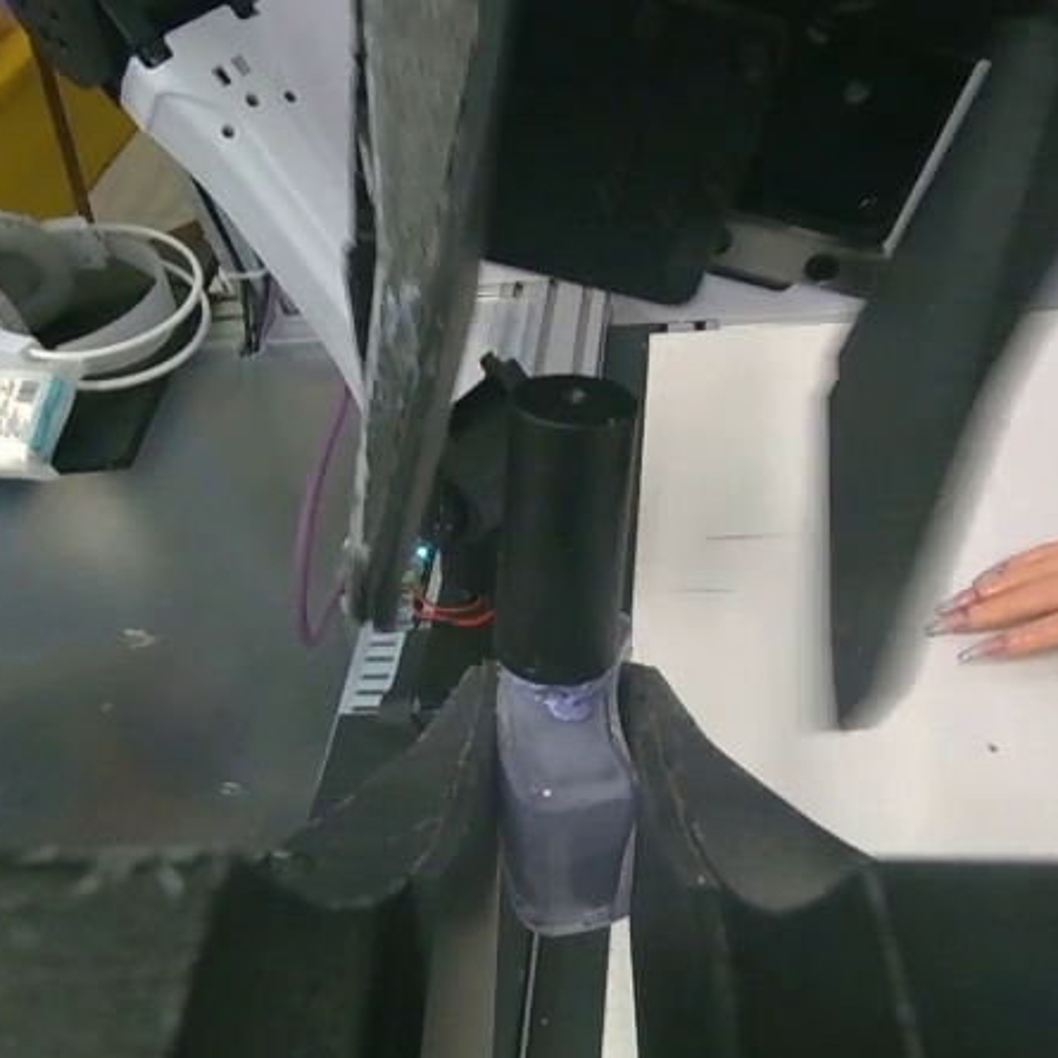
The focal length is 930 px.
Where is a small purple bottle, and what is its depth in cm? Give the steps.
Location: (569, 821)
Edge pixels: (564, 933), (567, 376)
Size in pixels = √((567 - 564)² + (933 - 376)²) = 557 px
Real size ≈ 7.0 cm
Depth = focal length · real size / size in pixels = 930 · 7.0 / 557 = 11.7 cm
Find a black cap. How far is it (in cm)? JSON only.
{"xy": [567, 512], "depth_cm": 10.0}
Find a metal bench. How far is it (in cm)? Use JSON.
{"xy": [98, 643], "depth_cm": 59.6}
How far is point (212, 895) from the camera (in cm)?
3.4
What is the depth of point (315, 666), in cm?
55.9
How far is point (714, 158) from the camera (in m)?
0.144
